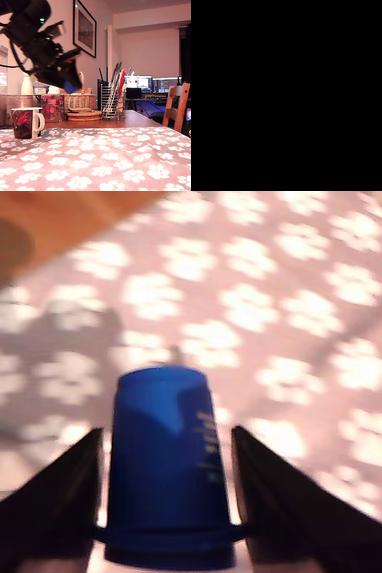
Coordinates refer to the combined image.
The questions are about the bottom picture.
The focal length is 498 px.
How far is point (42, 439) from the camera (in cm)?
25.7
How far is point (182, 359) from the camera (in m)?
0.29
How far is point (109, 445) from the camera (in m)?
0.26
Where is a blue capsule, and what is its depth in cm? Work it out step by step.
Pixel: (164, 481)
Edges: (164, 570), (192, 369)
Span in the image = √((192 − 164)² + (570 − 369)²) = 203 px
True span ≈ 4.3 cm
Distance from the camera = focal length × true span / span in the image = 498 × 4.3 / 203 = 10.5 cm
